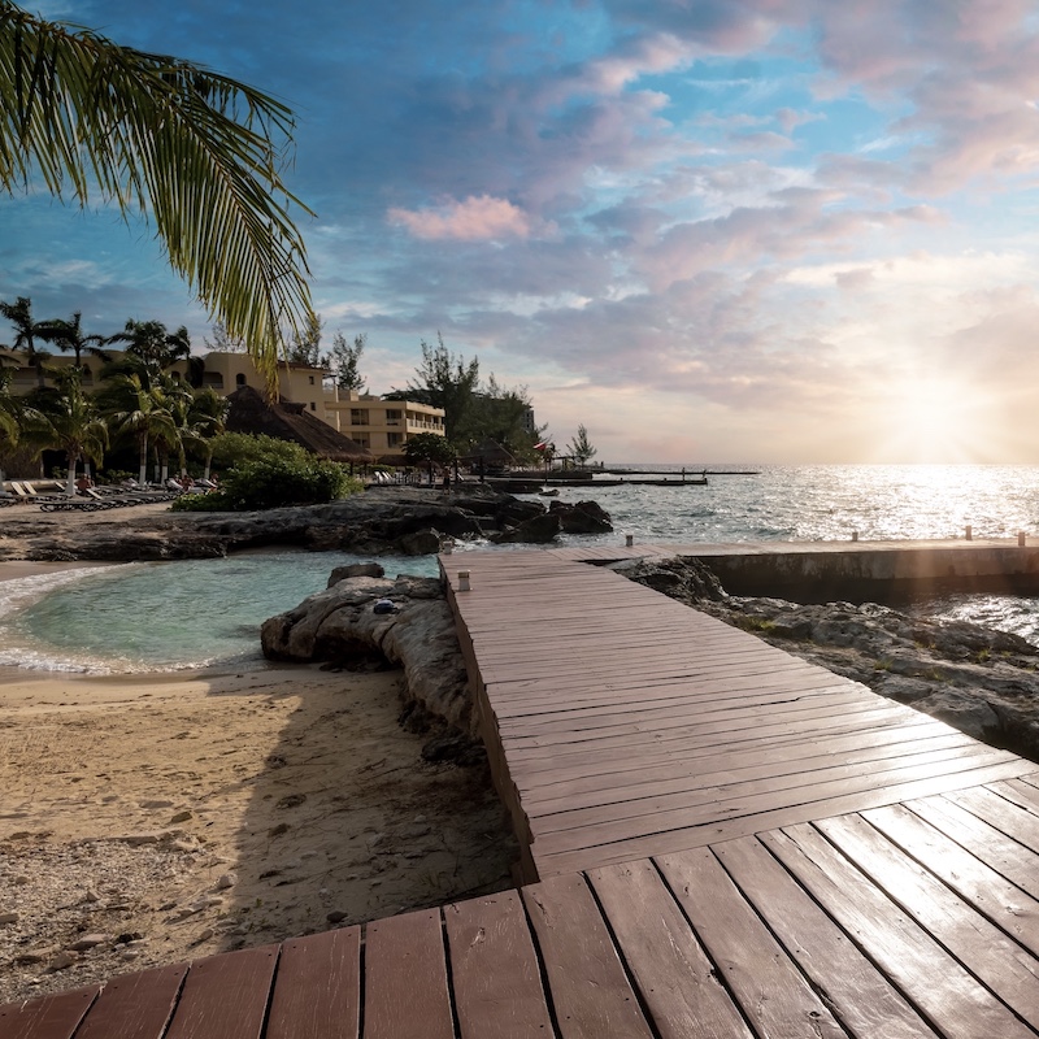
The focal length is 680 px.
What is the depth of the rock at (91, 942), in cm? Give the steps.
Endpoints: (69, 949), (107, 935)
Physical size ≈ 17.2 cm
Apparent size = √((107 - 69)² + (949 - 935)²) = 40 px
Distance from the camera = focal length × physical size / apparent size = 680 × 17.2 / 40 = 292.4 cm
